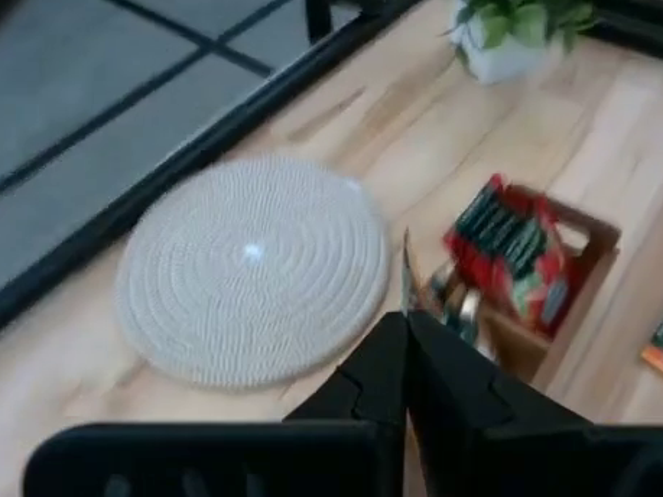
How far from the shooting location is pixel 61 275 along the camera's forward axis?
1.160ft

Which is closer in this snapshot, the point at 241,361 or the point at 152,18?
the point at 241,361

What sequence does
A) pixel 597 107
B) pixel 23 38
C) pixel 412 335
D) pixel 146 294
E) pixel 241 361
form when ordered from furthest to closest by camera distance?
pixel 23 38
pixel 597 107
pixel 146 294
pixel 241 361
pixel 412 335

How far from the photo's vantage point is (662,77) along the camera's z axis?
420mm

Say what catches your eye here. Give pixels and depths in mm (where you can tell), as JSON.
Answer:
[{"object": "sachet", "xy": [408, 278]}, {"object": "tray", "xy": [594, 256], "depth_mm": 273}]

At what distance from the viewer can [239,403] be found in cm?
29.0

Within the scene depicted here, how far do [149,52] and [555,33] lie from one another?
1.93m

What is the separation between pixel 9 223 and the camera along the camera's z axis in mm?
1499

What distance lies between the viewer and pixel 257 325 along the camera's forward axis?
0.31m

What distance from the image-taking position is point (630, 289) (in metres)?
0.30

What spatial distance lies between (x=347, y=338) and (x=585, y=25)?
1.357 ft

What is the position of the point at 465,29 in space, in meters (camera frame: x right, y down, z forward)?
(0.112, -0.182, 0.381)

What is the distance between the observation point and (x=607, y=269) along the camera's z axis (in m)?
0.26

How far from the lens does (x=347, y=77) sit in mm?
467

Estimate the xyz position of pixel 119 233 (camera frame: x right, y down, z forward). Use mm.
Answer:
(-163, -12, 371)

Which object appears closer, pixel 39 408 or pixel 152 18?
pixel 39 408

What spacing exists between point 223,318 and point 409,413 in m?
0.24

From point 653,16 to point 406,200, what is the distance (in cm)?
34.3
